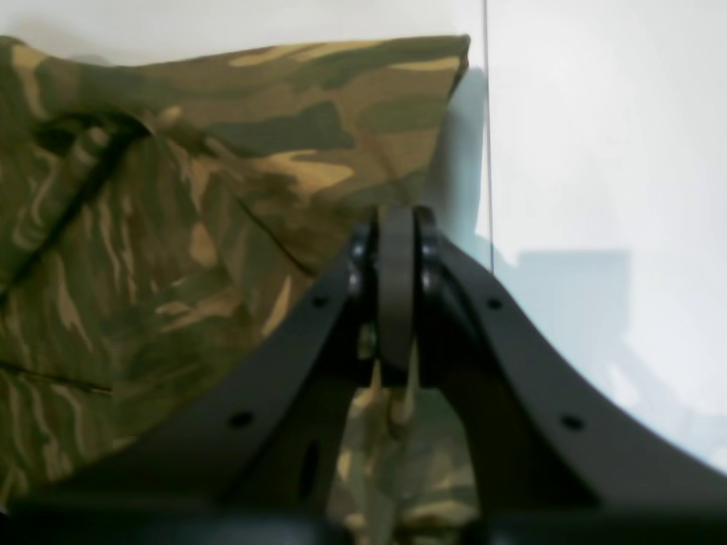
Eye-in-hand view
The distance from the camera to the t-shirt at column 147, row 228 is 23 centimeters.
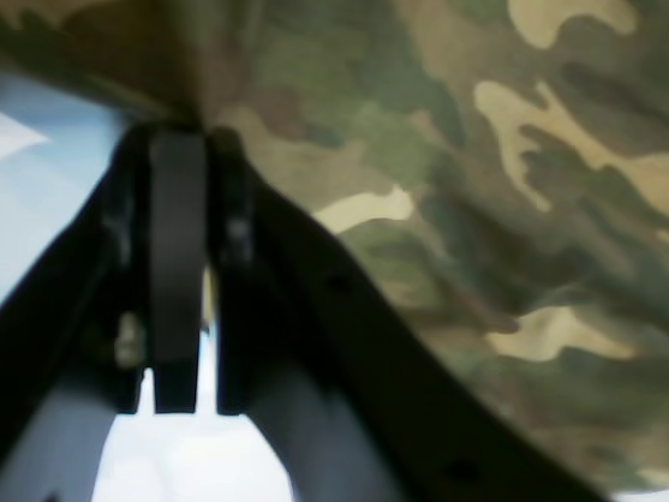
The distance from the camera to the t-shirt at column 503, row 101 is 17 centimeters.
